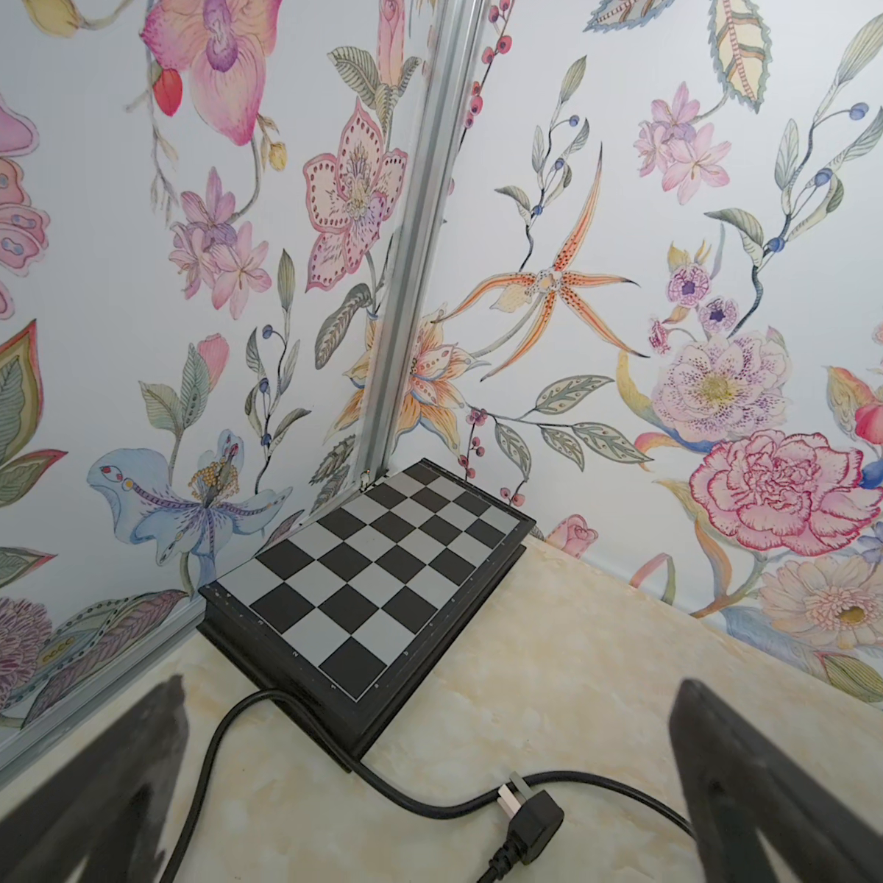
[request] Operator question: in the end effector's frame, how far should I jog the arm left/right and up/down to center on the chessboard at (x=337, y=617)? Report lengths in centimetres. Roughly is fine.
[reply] It's 7 centimetres to the left and 20 centimetres down.
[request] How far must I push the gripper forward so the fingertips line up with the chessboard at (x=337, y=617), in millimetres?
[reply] 212 millimetres from the fingertips.
